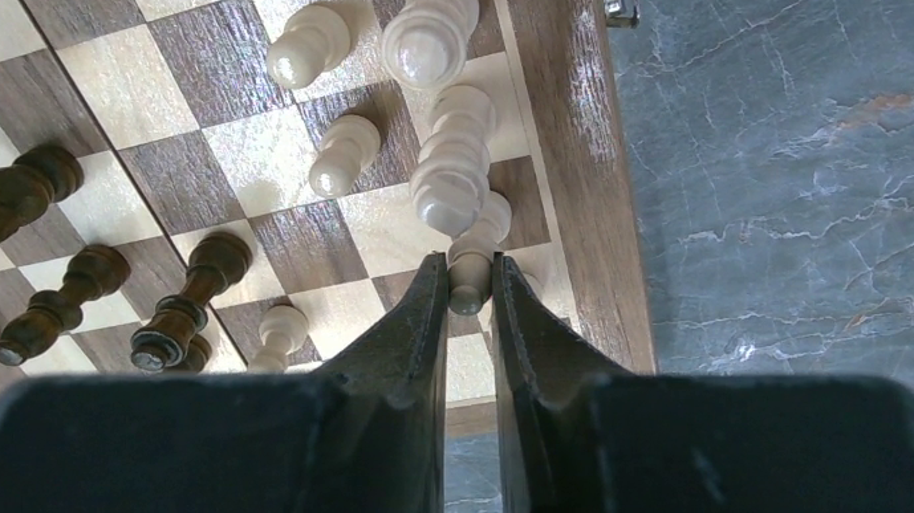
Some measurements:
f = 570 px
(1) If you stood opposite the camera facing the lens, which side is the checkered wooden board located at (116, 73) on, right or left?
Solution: Right.
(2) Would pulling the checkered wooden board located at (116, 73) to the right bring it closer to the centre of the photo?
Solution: Yes.
